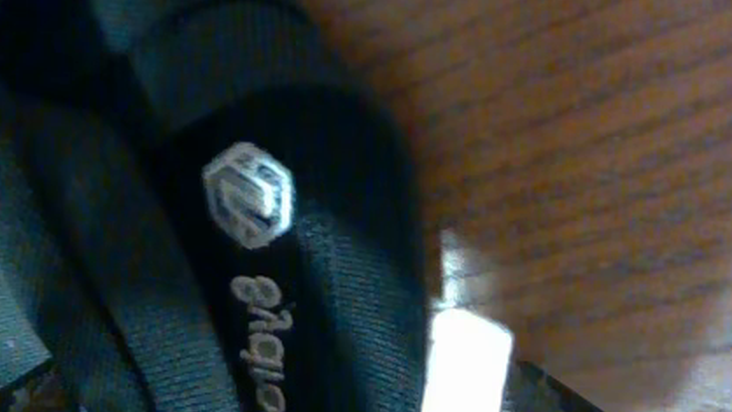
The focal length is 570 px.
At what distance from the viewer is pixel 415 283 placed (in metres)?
0.087

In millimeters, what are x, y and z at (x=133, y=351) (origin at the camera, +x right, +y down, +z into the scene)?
(-34, 21, 79)

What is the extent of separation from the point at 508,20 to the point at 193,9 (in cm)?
4.5

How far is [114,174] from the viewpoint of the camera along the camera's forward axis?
0.261ft

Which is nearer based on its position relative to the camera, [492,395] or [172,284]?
[172,284]

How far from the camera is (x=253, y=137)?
0.266 ft

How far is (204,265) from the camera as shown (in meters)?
0.088

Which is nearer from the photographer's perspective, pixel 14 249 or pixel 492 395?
pixel 14 249

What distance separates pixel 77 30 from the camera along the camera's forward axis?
8.1 centimetres

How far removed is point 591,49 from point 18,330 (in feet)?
0.314

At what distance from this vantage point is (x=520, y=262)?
0.312 ft

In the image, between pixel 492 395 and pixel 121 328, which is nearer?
pixel 121 328

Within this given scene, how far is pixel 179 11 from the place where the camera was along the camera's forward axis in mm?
79

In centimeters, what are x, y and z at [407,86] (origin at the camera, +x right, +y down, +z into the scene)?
(0.6, -1.9, 9.0)

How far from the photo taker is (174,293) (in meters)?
0.080

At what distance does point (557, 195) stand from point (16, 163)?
0.079 m

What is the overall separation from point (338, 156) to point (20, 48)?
0.052 metres

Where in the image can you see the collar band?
[261, 288]
